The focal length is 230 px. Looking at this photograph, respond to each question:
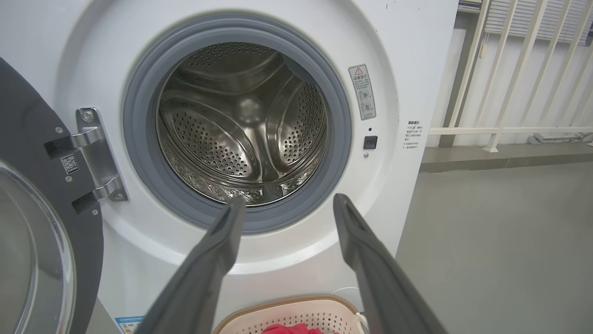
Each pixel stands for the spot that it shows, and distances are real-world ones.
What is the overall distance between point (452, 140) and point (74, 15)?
1.975 metres

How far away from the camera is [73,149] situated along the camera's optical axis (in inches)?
10.48

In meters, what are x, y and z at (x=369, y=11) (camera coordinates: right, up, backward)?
(0.092, 0.215, -0.280)

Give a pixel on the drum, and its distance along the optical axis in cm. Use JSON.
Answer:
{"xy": [241, 125], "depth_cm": 69.1}

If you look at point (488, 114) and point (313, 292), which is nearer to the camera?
point (313, 292)

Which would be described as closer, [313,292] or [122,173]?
[122,173]

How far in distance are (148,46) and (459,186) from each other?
148.2 cm

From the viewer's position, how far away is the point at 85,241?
278 mm

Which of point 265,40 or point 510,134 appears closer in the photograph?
point 265,40

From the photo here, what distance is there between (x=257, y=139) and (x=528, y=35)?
1.759 m

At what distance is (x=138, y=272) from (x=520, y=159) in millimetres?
2131

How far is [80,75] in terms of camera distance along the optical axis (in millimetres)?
268

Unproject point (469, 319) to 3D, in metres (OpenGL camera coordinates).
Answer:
(0.455, -0.370, -0.576)

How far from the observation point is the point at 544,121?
1570mm

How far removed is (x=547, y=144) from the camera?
5.416ft

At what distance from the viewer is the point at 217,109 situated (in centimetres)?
65.9

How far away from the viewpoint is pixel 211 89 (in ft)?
2.060

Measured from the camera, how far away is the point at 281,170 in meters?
0.781
